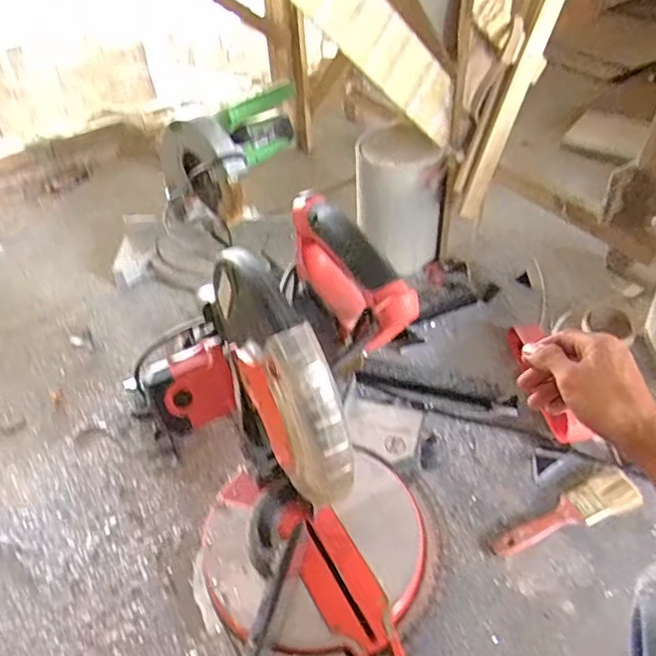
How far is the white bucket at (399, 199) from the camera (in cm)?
114.2
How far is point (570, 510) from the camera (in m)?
0.83
